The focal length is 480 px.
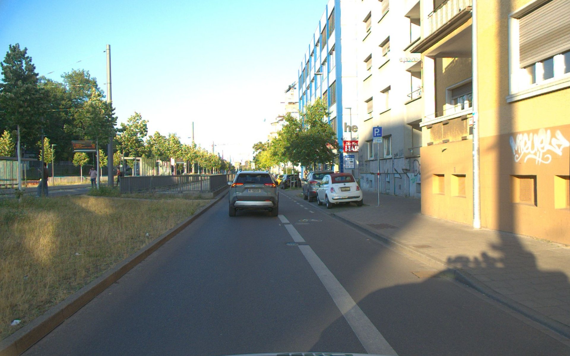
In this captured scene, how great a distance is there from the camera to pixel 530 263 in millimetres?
7372

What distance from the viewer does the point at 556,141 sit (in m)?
9.08

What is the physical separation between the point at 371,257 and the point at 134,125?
33708mm

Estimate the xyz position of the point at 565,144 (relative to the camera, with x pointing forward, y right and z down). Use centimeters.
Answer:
(885, 509, -54)

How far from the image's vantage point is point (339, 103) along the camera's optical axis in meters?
44.2

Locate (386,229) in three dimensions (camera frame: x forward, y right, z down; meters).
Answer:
(12.37, 2.49, 1.34)

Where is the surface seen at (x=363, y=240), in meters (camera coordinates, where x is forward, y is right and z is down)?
(11.11, 1.71, 1.44)

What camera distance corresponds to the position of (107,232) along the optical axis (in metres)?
11.5

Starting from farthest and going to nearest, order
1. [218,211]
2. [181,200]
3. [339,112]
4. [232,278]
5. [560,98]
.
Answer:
[339,112]
[181,200]
[218,211]
[560,98]
[232,278]

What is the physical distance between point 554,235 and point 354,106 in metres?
35.8

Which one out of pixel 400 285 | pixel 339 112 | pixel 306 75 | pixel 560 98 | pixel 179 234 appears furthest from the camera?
pixel 306 75

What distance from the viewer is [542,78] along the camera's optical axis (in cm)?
997

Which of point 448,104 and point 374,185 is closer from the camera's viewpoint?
point 448,104

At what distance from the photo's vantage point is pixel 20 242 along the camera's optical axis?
1013 centimetres

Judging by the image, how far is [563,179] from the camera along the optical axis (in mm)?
9109

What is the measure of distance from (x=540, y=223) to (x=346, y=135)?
114 feet

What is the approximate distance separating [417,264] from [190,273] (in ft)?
12.4

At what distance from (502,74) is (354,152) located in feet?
109

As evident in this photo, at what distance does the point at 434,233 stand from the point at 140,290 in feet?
23.5

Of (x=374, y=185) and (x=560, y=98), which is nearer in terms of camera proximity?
(x=560, y=98)

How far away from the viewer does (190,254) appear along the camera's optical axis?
30.5 feet

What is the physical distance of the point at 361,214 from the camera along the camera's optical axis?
16649 millimetres
